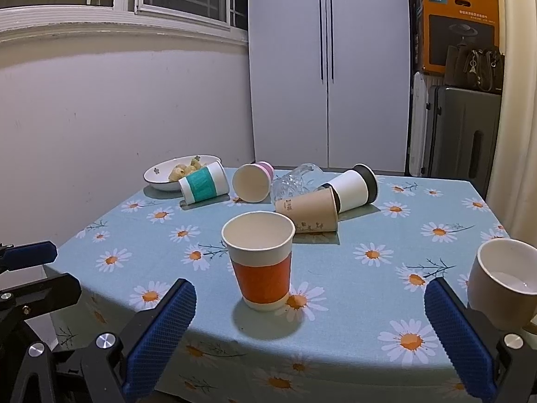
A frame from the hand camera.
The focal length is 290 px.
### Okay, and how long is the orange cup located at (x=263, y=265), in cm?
About 10.4 cm

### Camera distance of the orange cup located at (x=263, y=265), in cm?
About 26.1 cm

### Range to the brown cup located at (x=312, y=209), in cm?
About 41.2 cm

